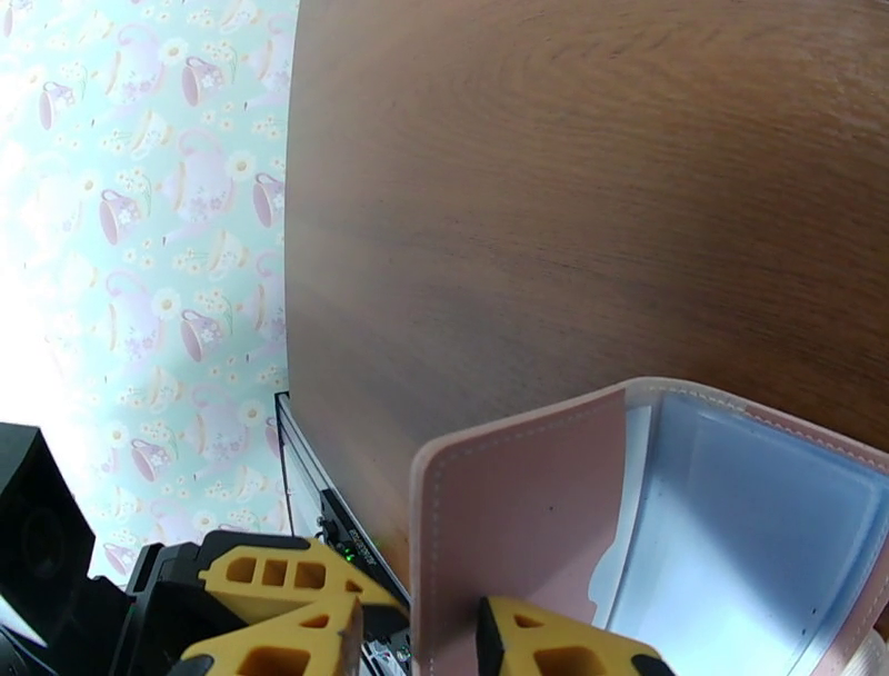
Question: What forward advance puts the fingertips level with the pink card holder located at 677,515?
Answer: 2.3 cm.

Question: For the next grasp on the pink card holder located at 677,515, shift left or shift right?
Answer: Right.

